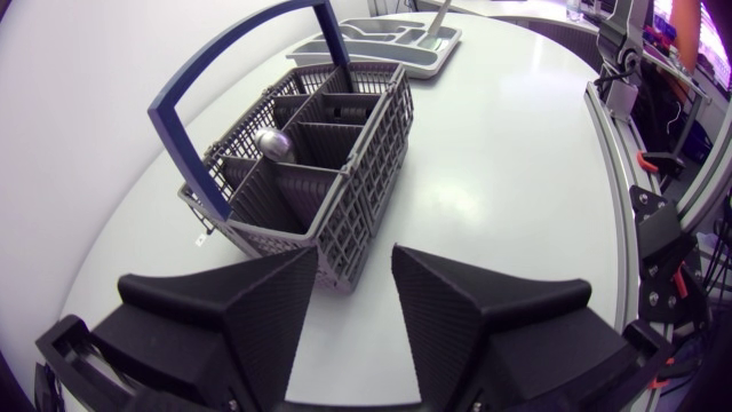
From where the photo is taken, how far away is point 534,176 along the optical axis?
0.26 meters

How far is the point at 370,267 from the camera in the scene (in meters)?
0.24

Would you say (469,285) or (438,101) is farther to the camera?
(438,101)

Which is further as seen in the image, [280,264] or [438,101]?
[438,101]

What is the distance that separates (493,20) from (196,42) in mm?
952

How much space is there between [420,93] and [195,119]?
1.860ft

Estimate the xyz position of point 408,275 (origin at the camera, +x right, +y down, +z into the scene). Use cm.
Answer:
(1.9, 3.2, 8.8)

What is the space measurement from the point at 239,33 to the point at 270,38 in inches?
30.18

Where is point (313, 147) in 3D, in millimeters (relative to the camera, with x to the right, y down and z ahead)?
(-39, -37, 241)

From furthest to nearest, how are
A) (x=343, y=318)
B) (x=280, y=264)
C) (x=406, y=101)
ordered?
(x=406, y=101)
(x=343, y=318)
(x=280, y=264)

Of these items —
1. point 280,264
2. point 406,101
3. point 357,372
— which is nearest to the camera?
point 280,264

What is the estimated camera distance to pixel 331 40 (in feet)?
0.84

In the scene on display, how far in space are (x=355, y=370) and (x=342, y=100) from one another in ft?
0.85

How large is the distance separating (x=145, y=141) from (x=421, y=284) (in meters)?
0.70

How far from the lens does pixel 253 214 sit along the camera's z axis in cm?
19.1

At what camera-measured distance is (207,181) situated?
0.14 m

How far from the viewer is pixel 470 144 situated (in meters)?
0.32

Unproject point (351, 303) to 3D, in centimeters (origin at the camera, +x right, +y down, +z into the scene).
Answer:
(-0.3, 10.8, 22.3)

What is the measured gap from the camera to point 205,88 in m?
0.61

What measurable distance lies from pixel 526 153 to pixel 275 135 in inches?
12.00

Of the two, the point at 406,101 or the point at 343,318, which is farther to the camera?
the point at 406,101

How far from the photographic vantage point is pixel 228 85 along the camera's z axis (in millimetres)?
672

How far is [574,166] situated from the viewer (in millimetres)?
255
